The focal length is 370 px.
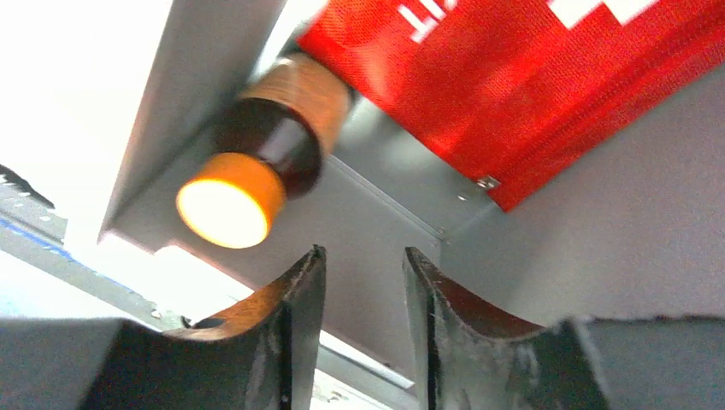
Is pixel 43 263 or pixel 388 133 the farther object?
pixel 43 263

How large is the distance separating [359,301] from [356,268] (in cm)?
1.9

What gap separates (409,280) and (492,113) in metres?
0.08

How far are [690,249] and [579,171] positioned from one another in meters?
0.07

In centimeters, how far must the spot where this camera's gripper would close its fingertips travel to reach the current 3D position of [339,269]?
3.0

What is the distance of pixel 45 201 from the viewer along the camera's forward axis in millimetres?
303

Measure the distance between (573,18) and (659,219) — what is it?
8.2cm

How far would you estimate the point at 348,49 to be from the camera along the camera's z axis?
155 millimetres

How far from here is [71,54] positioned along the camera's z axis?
202 mm

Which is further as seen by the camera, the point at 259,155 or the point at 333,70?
the point at 333,70

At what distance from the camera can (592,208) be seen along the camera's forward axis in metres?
0.17

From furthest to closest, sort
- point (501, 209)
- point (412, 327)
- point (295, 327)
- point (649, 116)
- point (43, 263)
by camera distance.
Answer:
point (43, 263)
point (501, 209)
point (649, 116)
point (412, 327)
point (295, 327)

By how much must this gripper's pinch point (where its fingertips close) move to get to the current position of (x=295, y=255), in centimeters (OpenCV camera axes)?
(-3.0, 0.2, 1.4)

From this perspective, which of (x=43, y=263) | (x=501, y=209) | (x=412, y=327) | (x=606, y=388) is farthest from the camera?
(x=43, y=263)

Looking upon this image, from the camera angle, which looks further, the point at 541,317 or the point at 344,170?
the point at 344,170

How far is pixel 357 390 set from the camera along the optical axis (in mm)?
149

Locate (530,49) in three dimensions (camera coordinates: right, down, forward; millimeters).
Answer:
(62, -60, 138)

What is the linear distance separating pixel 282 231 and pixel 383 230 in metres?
0.07

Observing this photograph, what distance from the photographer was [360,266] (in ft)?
0.61

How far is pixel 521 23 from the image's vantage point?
0.434ft

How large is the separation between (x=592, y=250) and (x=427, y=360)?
110 millimetres

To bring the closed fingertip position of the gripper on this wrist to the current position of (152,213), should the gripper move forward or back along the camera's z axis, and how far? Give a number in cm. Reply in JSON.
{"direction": "back", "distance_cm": 2.0}

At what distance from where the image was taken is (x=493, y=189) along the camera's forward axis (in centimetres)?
18.7

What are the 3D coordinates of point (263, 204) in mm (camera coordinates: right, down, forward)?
(-32, -1, 117)

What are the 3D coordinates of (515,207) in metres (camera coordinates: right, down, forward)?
(0.084, -0.001, 0.206)

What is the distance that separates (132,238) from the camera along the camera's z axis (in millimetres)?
122

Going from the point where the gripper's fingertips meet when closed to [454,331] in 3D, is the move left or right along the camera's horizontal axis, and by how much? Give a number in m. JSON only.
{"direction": "right", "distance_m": 0.017}
